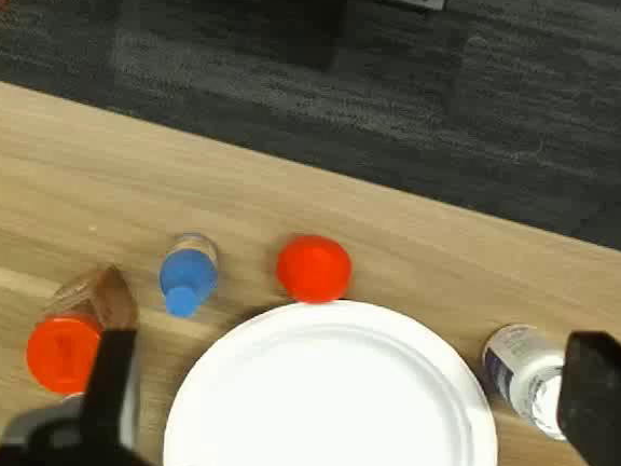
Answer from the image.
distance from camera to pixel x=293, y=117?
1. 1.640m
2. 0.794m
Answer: 1
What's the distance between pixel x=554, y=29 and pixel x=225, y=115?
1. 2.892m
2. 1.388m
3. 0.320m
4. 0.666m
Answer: 4
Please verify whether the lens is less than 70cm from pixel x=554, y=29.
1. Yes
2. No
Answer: 2
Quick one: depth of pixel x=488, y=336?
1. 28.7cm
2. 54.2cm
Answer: 2
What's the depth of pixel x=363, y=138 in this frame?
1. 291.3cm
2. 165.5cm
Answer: 2
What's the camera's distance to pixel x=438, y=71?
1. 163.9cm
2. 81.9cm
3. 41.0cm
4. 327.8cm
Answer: 1
